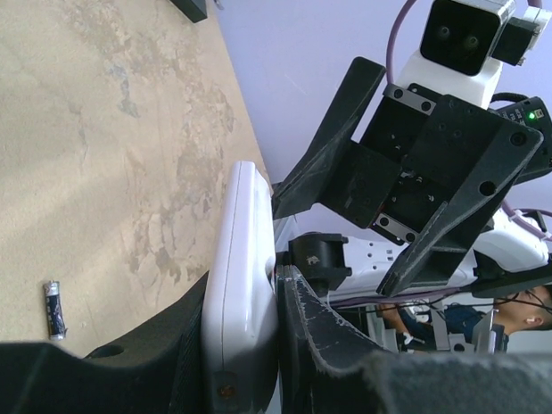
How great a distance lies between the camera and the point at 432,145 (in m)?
0.239

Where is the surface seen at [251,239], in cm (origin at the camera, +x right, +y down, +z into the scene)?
(-0.8, 1.1, 12.9)

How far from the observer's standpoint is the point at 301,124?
778mm

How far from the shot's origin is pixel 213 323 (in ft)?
0.319

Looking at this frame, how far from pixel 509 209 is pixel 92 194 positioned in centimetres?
46.1

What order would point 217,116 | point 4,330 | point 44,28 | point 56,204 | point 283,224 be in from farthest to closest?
point 283,224 → point 217,116 → point 44,28 → point 56,204 → point 4,330

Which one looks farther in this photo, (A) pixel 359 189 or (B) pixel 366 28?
(B) pixel 366 28

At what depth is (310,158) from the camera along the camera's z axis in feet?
0.725

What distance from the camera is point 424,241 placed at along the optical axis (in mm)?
188

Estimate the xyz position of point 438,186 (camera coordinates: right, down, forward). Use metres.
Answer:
(0.106, -0.014, 0.249)

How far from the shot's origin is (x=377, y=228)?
26.8 centimetres

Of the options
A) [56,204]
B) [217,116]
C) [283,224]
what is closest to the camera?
[56,204]

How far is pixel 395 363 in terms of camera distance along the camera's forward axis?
1.30 inches

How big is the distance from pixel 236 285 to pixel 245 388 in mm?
26

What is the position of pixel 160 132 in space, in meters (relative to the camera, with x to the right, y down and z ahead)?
(-0.139, -0.090, 0.461)

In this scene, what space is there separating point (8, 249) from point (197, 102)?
1.178ft

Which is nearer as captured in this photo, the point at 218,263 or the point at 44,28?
the point at 218,263

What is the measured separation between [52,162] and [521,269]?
0.536m

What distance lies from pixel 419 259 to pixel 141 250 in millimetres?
291

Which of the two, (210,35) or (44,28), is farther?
(210,35)

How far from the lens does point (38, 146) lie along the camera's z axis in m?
0.299

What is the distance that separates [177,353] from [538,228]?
1.758 feet

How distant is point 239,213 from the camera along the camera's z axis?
0.147m
